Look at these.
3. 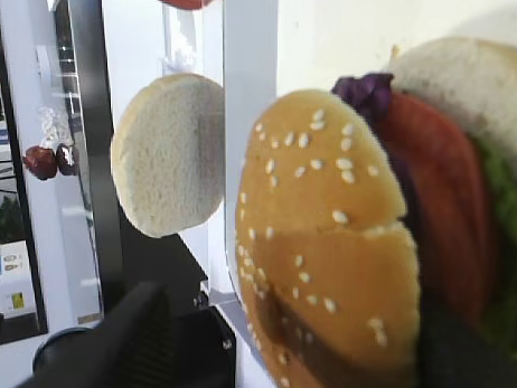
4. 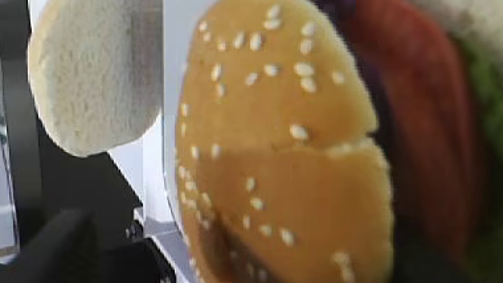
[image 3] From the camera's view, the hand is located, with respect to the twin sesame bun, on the right.
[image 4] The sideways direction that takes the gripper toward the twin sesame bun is left.
